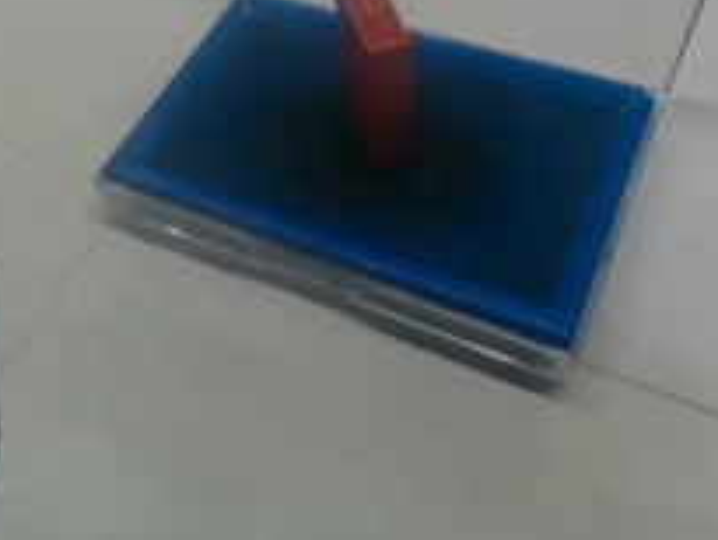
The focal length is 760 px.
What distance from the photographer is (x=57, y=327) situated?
204mm

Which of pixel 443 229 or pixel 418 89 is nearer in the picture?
pixel 443 229

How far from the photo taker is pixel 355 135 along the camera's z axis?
0.213m

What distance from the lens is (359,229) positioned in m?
0.196

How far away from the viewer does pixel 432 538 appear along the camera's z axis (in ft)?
0.565

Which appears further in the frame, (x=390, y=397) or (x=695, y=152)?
(x=695, y=152)

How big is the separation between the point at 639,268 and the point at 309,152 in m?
0.092

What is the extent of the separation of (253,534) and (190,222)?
84 millimetres

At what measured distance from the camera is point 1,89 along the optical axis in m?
0.252

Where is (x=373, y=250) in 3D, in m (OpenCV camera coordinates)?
(0.003, -0.005, 0.193)

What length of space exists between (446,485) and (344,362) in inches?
1.53

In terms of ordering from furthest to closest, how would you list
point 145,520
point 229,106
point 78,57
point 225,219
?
point 78,57, point 229,106, point 225,219, point 145,520

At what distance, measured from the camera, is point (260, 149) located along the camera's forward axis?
0.212m

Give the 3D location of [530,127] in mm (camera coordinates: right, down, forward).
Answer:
(46, -39, 212)

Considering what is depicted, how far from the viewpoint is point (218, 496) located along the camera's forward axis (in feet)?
0.587

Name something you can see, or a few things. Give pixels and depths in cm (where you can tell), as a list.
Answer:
- red block [373,57]: 17.3 cm
- clear plastic case [380,208]

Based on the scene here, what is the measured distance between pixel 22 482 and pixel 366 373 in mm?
89

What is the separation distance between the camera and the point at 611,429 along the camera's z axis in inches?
7.24
